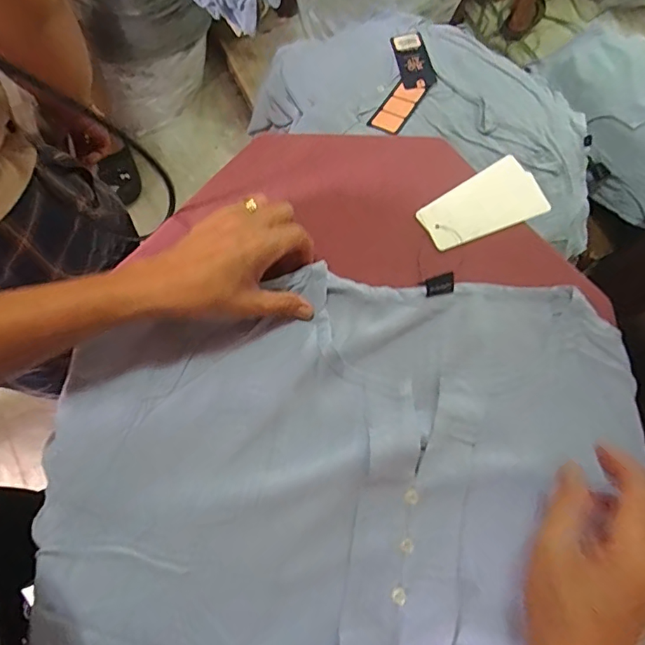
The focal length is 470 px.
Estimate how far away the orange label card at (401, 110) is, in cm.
62.4
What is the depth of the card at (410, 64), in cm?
66.4
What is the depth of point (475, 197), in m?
0.435
